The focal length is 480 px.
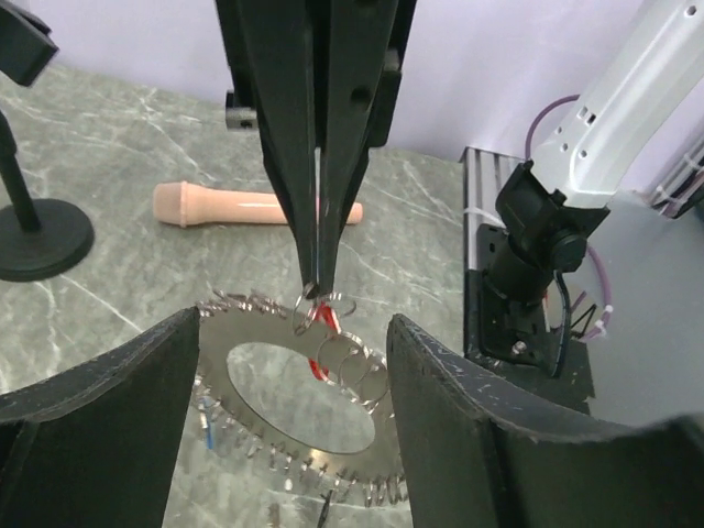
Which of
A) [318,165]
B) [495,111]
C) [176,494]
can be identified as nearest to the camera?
[318,165]

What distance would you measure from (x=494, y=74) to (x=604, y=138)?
13.28 inches

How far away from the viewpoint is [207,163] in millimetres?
606

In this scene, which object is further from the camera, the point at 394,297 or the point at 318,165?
the point at 394,297

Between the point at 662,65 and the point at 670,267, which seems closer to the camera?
the point at 662,65

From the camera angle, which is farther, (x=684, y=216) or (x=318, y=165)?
(x=684, y=216)

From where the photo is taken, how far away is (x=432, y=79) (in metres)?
0.691

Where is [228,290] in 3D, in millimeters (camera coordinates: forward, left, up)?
(469, 125, -27)

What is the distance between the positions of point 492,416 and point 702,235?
0.789 metres

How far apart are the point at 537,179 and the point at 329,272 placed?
1.012ft

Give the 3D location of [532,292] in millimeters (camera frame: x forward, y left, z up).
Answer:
(504, -185, -29)

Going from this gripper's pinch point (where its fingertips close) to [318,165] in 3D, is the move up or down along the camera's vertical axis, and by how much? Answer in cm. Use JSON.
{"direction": "up", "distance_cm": 5.6}

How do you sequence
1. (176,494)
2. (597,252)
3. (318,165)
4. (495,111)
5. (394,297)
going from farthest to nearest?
(495,111), (597,252), (394,297), (176,494), (318,165)

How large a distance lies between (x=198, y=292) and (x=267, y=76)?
13.33 inches

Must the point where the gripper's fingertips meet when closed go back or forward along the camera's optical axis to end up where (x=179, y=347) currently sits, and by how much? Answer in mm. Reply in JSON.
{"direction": "back", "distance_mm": 25}

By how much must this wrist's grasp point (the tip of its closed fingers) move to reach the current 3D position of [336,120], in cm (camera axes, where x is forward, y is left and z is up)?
(2.3, -1.3, 7.0)

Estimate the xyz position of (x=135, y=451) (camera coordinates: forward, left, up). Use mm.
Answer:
(92, 44, -38)

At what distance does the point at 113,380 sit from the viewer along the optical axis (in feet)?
0.278

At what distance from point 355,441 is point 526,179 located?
0.276 m

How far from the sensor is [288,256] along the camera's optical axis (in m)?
0.519

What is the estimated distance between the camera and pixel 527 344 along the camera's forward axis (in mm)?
483

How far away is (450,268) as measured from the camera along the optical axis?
55.8 centimetres

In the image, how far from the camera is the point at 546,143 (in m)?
0.427

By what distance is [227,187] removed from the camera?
57.9 centimetres

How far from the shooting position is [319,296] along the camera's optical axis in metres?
0.195

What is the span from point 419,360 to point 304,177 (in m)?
0.096

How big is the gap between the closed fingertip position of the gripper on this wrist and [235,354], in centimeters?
29.3
